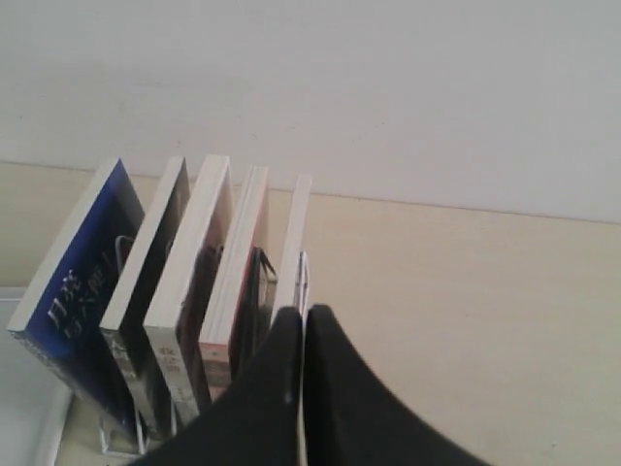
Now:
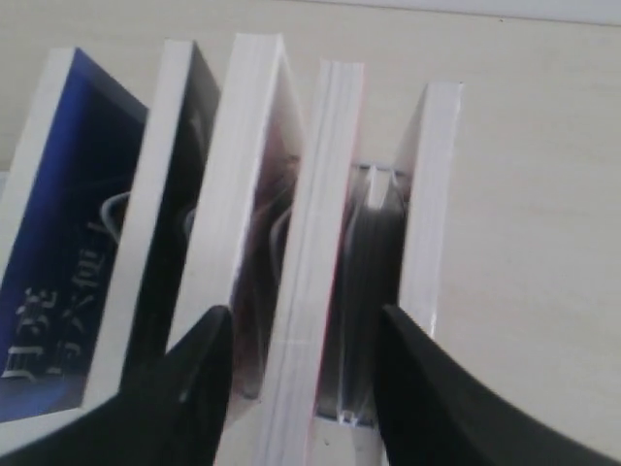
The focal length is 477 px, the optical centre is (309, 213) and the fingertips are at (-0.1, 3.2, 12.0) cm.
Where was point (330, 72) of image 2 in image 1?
[251, 172]
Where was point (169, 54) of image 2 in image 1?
[170, 163]
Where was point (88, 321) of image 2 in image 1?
[89, 312]
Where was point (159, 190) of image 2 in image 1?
[156, 225]
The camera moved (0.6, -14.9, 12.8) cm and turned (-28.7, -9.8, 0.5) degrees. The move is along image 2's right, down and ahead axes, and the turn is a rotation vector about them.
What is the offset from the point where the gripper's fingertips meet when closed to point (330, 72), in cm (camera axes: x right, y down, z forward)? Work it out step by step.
In image 1: (251, 172)
Lens distortion: small
Without the rotation = (251, 172) rotated by (28.7, 9.8, -0.5) degrees = (330, -103)
Shift in y = -103 - 72 = -175 px
Pixels from centre = -103 - 213 = -316 px
Depth = (focal length × move down - pixels from centre × move ahead) / shift = (477 × (-14.9) - (-316) × 12.8) / (-175) = (-7107.3 - (-4044.8)) / (-175) = -3062.5 / (-175) = 17.5 cm
Right of the camera = (x - centre x) × depth / focal length = (330 - 309) × 17.5 / 477 = 0.8 cm
Down from the camera = (y - centre y) × depth / focal length = (72 - 213) × 17.5 / 477 = -5.2 cm
Offset = (right, down, depth) - fingertips = (0.8, -5.2, 17.5) - (-0.1, 3.2, 12.0) = (0.9, -8.4, 5.5) cm
Between the fingers? no
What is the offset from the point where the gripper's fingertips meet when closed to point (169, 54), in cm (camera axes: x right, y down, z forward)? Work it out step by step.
In image 1: (170, 163)
Lens distortion: small
Without the rotation = (170, 163) rotated by (28.7, 9.8, -0.5) degrees = (236, -108)
Shift in y = -108 - 54 = -162 px
Pixels from centre = -108 - 213 = -321 px
Depth = (focal length × move down - pixels from centre × move ahead) / shift = (477 × (-14.9) - (-321) × 12.8) / (-162) = (-7107.3 - (-4108.8)) / (-162) = -2998.5 / (-162) = 18.5 cm
Right of the camera = (x - centre x) × depth / focal length = (169 - 309) × 18.5 / 477 = -5.4 cm
Down from the camera = (y - centre y) × depth / focal length = (54 - 213) × 18.5 / 477 = -6.2 cm
Offset = (right, down, depth) - fingertips = (-5.4, -6.2, 18.5) - (-0.1, 3.2, 12.0) = (-5.3, -9.4, 6.5) cm
Between the fingers? no
